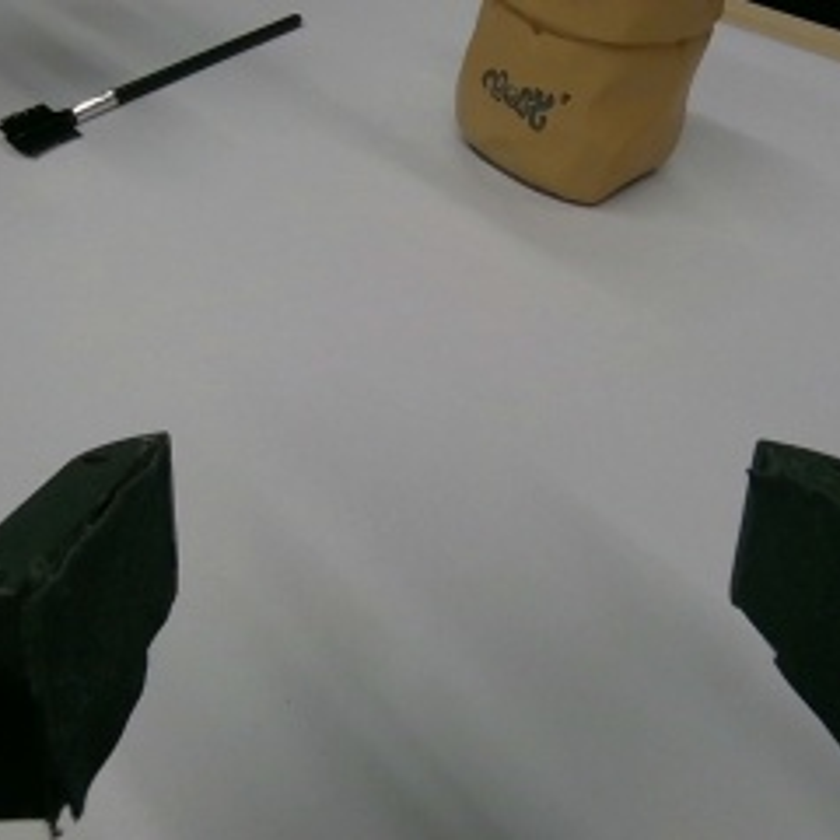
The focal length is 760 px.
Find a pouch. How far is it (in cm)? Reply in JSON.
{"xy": [586, 96], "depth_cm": 25.0}
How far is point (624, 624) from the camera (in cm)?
17.1
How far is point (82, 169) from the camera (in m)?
0.29
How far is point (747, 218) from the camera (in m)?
0.28
